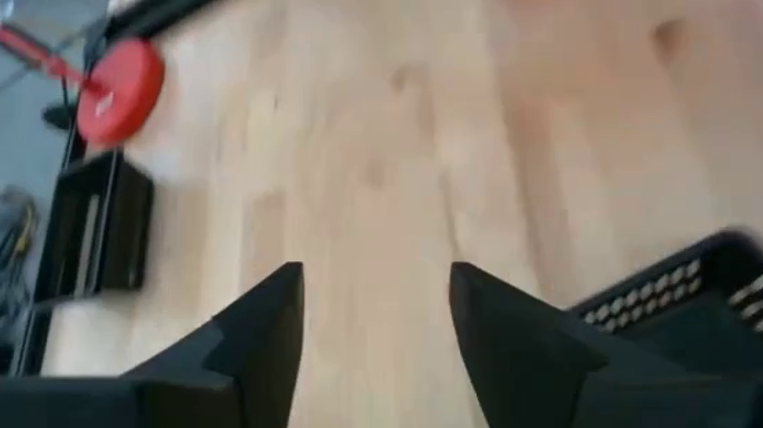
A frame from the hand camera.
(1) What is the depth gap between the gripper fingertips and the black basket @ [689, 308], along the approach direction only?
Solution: Approx. 93 millimeters
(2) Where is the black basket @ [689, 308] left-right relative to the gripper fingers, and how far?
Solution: 165 millimeters to the right
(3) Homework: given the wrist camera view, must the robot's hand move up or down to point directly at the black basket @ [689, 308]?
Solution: Down
